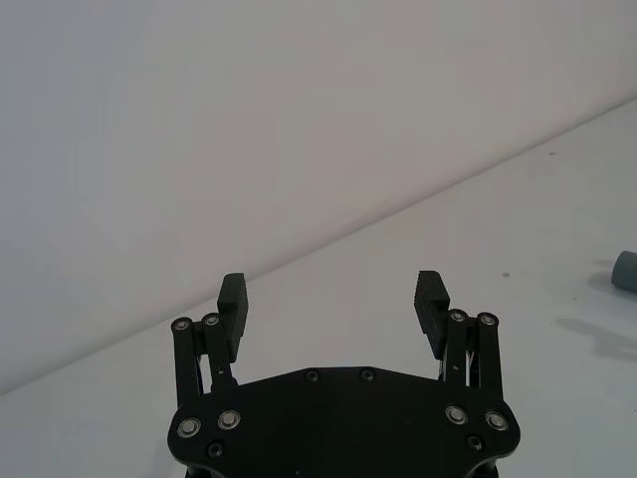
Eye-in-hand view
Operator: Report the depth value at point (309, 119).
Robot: Around 389 mm
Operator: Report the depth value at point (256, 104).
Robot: Around 357 mm
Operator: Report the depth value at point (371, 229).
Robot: Around 454 mm
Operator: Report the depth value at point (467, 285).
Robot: Around 332 mm
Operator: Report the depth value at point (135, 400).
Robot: Around 298 mm
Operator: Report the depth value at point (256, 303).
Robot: Around 384 mm
